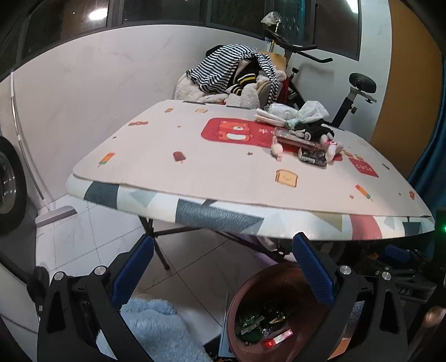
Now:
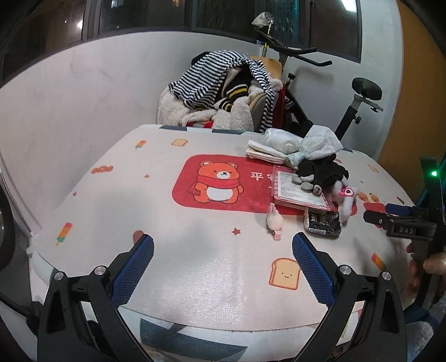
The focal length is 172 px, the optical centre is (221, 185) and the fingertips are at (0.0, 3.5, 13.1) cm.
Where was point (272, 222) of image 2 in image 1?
[275, 148]
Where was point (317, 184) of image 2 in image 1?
[307, 132]
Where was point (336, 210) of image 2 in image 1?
[323, 150]
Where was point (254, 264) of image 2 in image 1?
[264, 171]
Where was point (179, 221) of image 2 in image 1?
[208, 147]
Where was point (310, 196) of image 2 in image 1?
[302, 140]
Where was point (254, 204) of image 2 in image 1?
[262, 143]
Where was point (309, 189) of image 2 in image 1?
[301, 137]
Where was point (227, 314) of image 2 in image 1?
[246, 194]
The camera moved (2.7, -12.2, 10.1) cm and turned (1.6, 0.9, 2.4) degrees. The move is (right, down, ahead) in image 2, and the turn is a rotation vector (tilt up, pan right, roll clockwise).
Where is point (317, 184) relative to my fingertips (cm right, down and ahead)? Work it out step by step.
In image 1: (307, 132)
Lens distortion: too large to triangulate
Depth ≈ 26.7 cm
Right of the camera ≈ 16.6 cm
Down from the camera ≈ -0.1 cm
From the fingertips = (right, down, depth) - fingertips = (16.6, -0.1, 26.7) - (0.0, 3.5, 13.1) = (16.6, -3.6, 13.6) cm
Would the fingertips close on that exact spot? no
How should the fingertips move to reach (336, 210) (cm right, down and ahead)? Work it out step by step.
In image 1: (323, 150)
Lens distortion: too large to triangulate
Depth ≈ 25.7 cm
Right of the camera ≈ 20.7 cm
Down from the camera ≈ 4.5 cm
From the fingertips = (right, down, depth) - fingertips = (20.7, 4.5, 25.7) - (0.0, 3.5, 13.1) = (20.7, 1.0, 12.6) cm
Would the fingertips close on that exact spot? no
